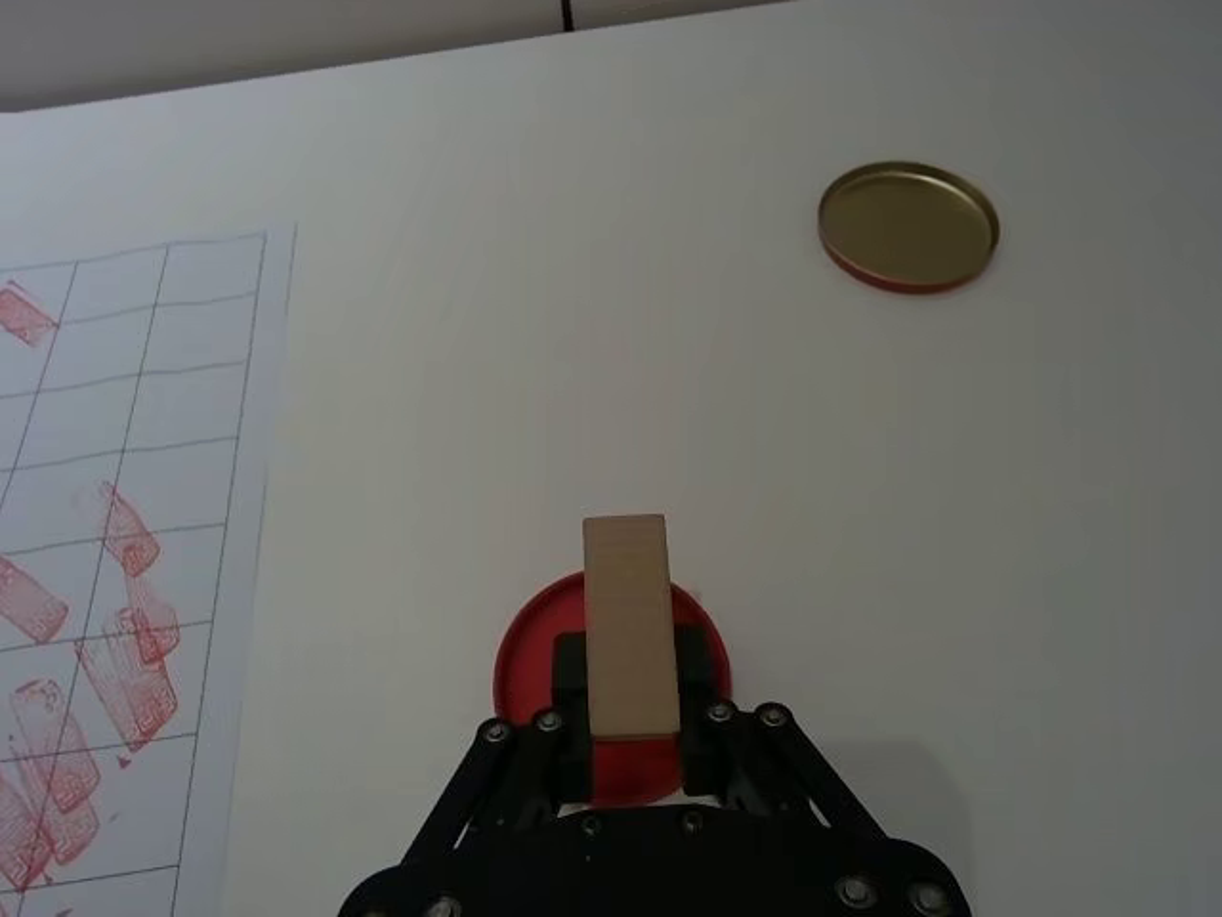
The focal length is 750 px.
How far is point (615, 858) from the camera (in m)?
0.114
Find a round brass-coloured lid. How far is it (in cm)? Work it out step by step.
Position in the image: (911, 228)
Edges: (818, 227), (999, 227)
Size in pixels = 999 - 818 = 181 px
Real size ~ 6.8 cm
Distance from the camera = focal length * real size / size in pixels = 750 * 6.8 / 181 = 28.2 cm
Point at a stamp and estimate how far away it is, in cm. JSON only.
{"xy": [629, 623], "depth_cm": 15.9}
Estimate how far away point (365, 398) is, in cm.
26.9
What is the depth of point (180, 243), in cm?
30.7
